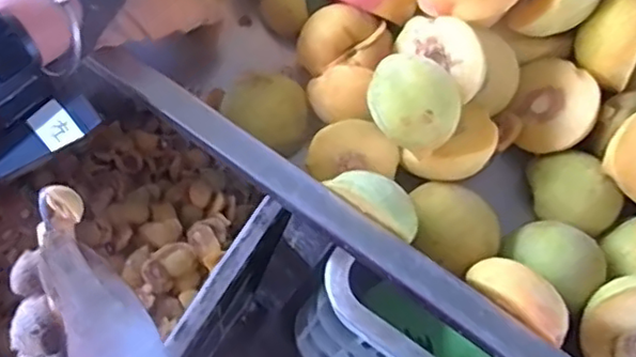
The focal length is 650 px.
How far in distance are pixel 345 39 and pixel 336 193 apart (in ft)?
0.378

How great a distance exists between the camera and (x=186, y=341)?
0.511 meters

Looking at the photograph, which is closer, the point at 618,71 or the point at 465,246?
the point at 465,246

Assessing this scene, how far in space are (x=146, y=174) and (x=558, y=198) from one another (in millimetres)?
481

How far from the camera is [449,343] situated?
1.971 ft

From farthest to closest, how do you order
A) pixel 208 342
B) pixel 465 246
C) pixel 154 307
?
1. pixel 208 342
2. pixel 154 307
3. pixel 465 246

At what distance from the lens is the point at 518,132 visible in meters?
0.452

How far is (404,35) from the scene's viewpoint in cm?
43.9

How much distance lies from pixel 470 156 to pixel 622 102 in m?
0.112

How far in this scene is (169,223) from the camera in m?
0.695

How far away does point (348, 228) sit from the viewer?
377 mm

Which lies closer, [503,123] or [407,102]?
[407,102]

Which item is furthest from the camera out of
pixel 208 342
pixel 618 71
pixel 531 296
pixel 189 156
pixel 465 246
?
pixel 189 156

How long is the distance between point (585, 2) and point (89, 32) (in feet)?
1.045

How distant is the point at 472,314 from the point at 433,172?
93mm

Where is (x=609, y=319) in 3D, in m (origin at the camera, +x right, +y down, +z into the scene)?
(0.160, 0.077, 0.398)

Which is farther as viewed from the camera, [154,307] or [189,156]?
[189,156]

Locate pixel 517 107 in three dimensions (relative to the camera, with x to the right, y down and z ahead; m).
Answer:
(0.132, -0.049, 0.461)

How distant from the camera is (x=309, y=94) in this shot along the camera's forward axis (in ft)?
1.418

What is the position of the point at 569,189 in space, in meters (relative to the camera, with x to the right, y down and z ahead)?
(0.156, 0.006, 0.442)

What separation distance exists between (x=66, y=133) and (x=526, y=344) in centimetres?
27.6

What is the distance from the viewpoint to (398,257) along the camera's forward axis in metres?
0.374

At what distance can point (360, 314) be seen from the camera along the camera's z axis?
541mm
